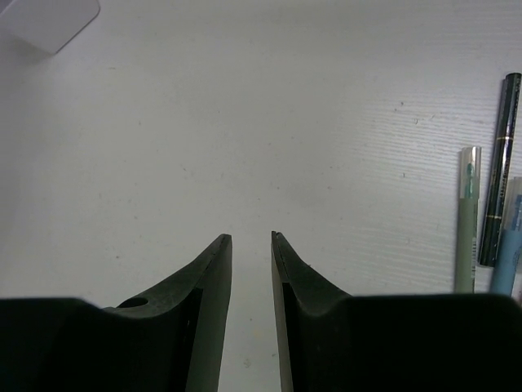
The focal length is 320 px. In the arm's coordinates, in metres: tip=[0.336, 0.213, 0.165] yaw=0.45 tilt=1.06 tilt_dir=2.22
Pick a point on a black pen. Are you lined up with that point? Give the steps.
Black pen: at (502, 149)
Going straight down, the gripper lands at: (312, 242)
Gap right in the picture ≈ 0.143 m
Gap up in the picture ≈ 0.064 m
Picture right, in the arm's axes = (cos(yaw), sin(yaw)) = (cos(0.45), sin(0.45)) = (0.900, 0.435)
Picture up, in the arm's axes = (-sin(yaw), cos(yaw)) = (-0.435, 0.900)
Move = gap right × picture right + gap up × picture up = 0.143 × (0.900, 0.435) + 0.064 × (-0.435, 0.900) = (0.101, 0.120) m
New position = tip + move = (0.336, 0.213) + (0.101, 0.120) = (0.437, 0.333) m
Distance to move = √(0.101² + 0.120²) = 0.157 m
Lined up (within 0.02 m)? 0.157 ≥ 0.02, so no
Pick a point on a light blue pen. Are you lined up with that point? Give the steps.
Light blue pen: at (510, 248)
Going straight down, the gripper lands at: (312, 242)
Gap right in the picture ≈ 0.141 m
Gap up in the picture ≈ -0.007 m
Picture right, in the arm's axes = (cos(yaw), sin(yaw)) = (cos(0.45), sin(0.45)) = (0.900, 0.435)
Picture up, in the arm's axes = (-sin(yaw), cos(yaw)) = (-0.435, 0.900)
Move = gap right × picture right + gap up × picture up = 0.141 × (0.900, 0.435) + (-0.007) × (-0.435, 0.900) = (0.130, 0.055) m
New position = tip + move = (0.336, 0.213) + (0.130, 0.055) = (0.466, 0.268) m
Distance to move = √(0.130² + 0.055²) = 0.141 m
Lined up (within 0.02 m)? 0.141 ≥ 0.02, so no
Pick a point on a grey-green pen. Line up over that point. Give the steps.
Grey-green pen: at (470, 154)
Going straight down, the gripper lands at: (312, 242)
Gap right in the picture ≈ 0.123 m
Gap up in the picture ≈ 0.062 m
Picture right, in the arm's axes = (cos(yaw), sin(yaw)) = (cos(0.45), sin(0.45)) = (0.900, 0.435)
Picture up, in the arm's axes = (-sin(yaw), cos(yaw)) = (-0.435, 0.900)
Move = gap right × picture right + gap up × picture up = 0.123 × (0.900, 0.435) + 0.062 × (-0.435, 0.900) = (0.084, 0.109) m
New position = tip + move = (0.336, 0.213) + (0.084, 0.109) = (0.420, 0.322) m
Distance to move = √(0.084² + 0.109²) = 0.138 m
Already lined up (within 0.02 m)? 0.138 ≥ 0.02, so no
